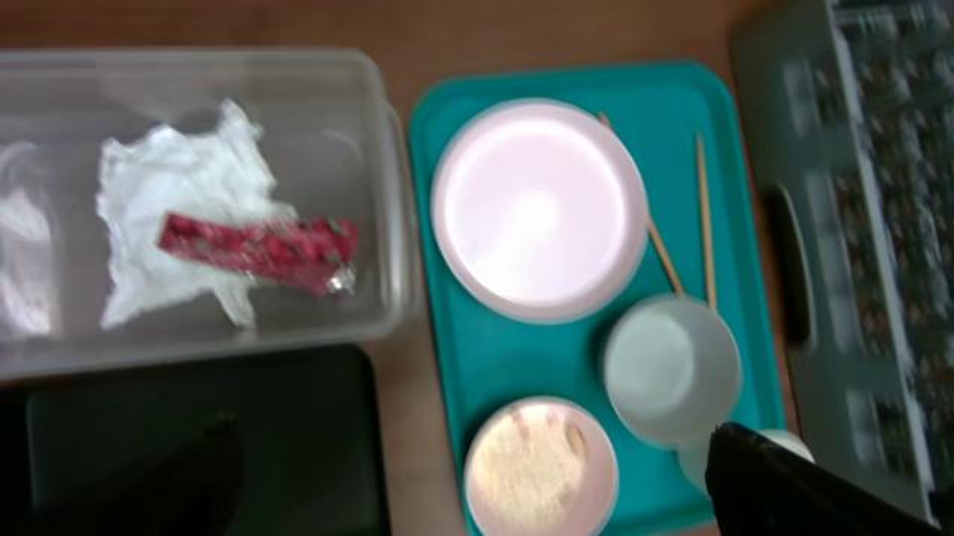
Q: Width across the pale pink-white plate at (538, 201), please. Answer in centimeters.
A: 18.8
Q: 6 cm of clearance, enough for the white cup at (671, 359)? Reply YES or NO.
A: NO
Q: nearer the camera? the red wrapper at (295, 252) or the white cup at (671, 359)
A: red wrapper
